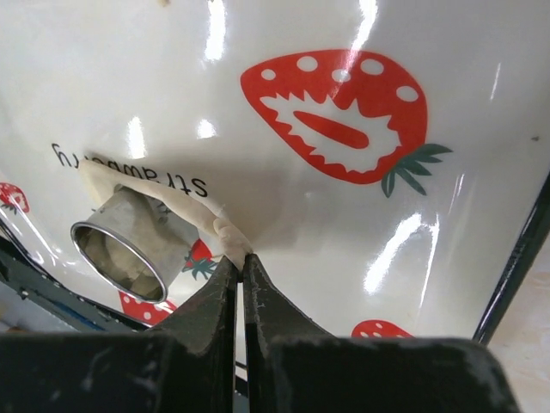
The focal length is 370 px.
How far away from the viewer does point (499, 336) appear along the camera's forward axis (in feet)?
0.52

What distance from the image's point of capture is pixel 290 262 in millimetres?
184

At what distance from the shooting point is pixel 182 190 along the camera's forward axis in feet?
0.60

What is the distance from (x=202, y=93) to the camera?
0.446 feet

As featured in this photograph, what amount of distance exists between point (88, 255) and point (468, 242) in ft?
0.58

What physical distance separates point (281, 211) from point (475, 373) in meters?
0.13

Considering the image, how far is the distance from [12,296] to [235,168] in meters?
0.56

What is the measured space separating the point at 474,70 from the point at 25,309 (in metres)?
0.67

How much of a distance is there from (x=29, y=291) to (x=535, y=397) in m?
0.52

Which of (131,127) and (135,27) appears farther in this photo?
(131,127)

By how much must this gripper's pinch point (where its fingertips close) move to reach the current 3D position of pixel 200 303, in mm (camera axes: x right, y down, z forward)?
(-5, 3, -57)

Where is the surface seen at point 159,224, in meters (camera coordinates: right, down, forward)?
(-0.058, 0.009, 0.183)

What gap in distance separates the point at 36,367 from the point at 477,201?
0.408ft

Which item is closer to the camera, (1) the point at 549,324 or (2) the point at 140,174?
(1) the point at 549,324

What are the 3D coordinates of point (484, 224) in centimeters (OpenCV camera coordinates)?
(6.8, 0.6, 12.5)

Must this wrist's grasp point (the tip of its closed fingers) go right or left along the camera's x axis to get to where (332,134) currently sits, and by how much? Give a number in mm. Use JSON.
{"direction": "right", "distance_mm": 32}

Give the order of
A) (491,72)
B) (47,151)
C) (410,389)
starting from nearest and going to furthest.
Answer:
(410,389) < (491,72) < (47,151)

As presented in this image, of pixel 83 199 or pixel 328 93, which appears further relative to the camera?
pixel 83 199

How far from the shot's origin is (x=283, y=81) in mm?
120

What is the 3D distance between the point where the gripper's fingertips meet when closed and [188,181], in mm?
51

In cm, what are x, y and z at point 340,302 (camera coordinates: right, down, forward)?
(3.3, 4.8, 18.8)

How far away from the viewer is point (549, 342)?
0.494 feet

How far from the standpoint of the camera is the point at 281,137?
135 mm

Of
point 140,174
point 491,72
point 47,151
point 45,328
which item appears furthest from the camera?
point 45,328

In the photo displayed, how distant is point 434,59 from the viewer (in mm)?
99

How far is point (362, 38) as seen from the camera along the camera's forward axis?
10.2cm

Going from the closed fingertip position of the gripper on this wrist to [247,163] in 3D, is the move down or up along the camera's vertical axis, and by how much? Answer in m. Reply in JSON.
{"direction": "up", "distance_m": 0.039}
